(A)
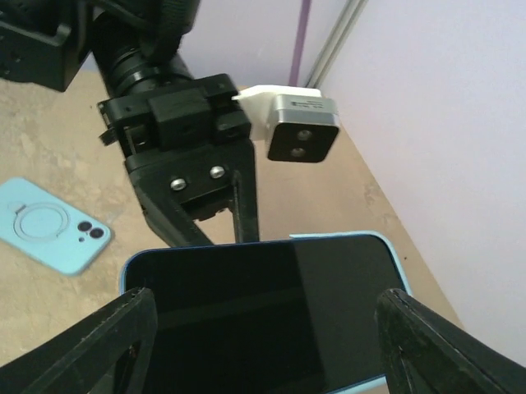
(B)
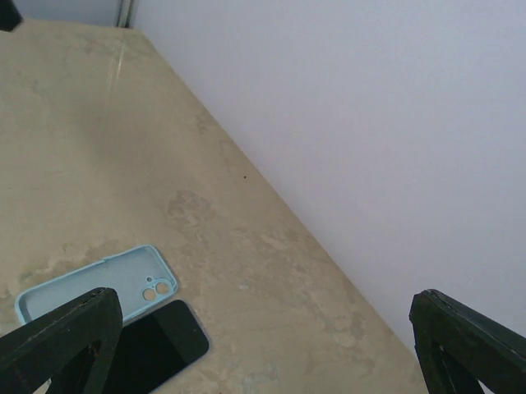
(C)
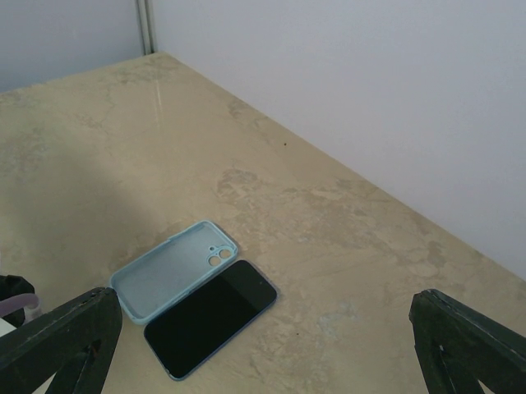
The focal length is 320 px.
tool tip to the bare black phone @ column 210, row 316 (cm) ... 29
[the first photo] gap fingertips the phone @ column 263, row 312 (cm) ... 5
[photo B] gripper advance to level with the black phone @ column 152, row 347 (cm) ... 16
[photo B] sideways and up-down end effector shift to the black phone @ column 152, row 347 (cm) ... 12 left, then 22 down
